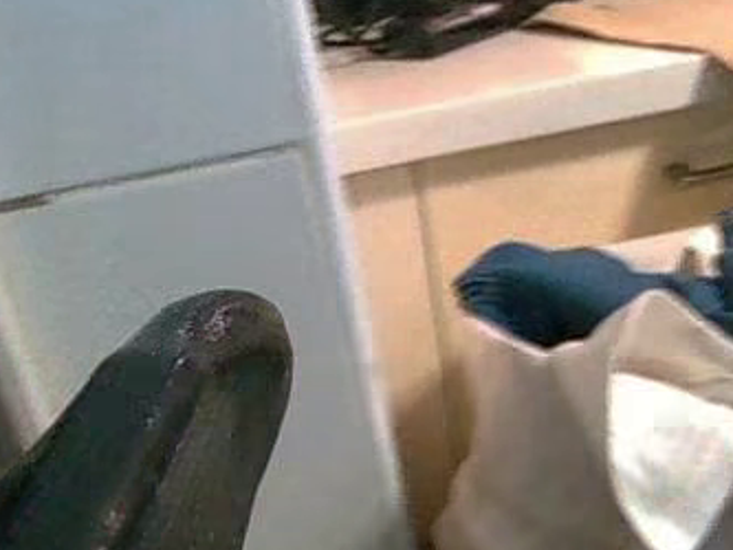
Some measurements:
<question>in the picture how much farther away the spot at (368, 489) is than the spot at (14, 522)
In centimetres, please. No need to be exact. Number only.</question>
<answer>37</answer>
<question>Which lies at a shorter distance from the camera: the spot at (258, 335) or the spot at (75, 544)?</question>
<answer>spot at (75, 544)</answer>
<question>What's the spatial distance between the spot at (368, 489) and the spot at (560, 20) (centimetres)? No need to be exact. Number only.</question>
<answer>49</answer>
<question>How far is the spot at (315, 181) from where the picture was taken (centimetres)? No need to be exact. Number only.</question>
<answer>35</answer>
